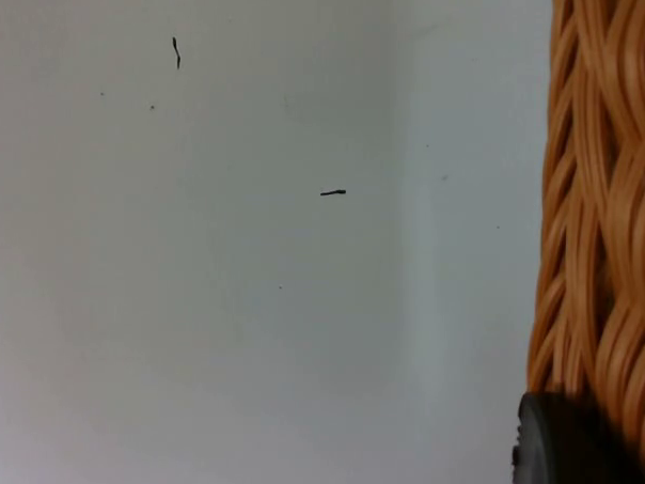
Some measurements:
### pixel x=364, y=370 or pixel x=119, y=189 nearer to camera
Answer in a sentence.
It's pixel x=119, y=189.

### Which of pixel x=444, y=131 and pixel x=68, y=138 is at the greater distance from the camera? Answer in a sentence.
My answer is pixel x=444, y=131.

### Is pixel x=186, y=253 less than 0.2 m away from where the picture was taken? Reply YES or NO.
NO.

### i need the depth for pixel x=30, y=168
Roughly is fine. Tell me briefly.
Roughly 0.30 m from the viewpoint.

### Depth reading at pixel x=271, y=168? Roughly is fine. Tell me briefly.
0.33 m.

